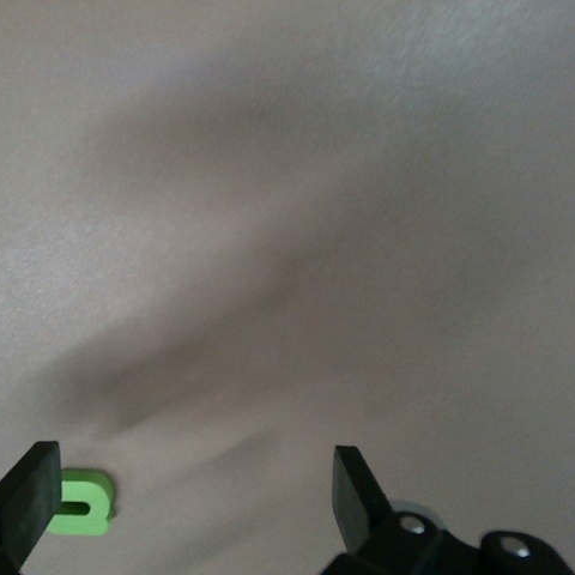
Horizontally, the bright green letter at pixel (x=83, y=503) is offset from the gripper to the left.
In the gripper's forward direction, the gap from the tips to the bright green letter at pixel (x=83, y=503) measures 17 millimeters.
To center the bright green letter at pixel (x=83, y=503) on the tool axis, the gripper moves 47 millimeters left and 23 millimeters down.
